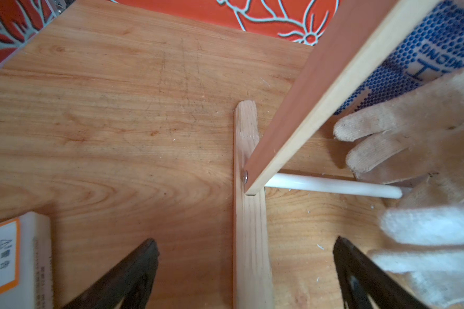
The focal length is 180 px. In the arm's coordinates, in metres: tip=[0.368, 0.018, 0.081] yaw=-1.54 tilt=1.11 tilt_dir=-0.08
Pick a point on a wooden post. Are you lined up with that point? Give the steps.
Wooden post: pixel (373, 21)
Where the gripper would land, going straight down: (227, 259)
Offset right in the image ~ 0.022 m
Offset up in the image ~ 0.048 m
Image right, in the arm's axes = (cos(yaw), sin(yaw)) = (cos(-1.54), sin(-1.54)) = (0.031, -1.000)
Image up, in the arm's axes = (-sin(yaw), cos(yaw)) = (1.000, 0.031)
Move = offset right * image right + offset up * image up = 0.022 * (0.031, -1.000) + 0.048 * (1.000, 0.031) = (0.049, -0.021) m
Target = tip + move = (0.368, 0.018) + (0.049, -0.021) = (0.417, -0.003) m
Length of the move = sqrt(0.049**2 + (-0.021)**2) = 0.053 m
Lined up (within 0.02 m)? 0.053 >= 0.02, so no
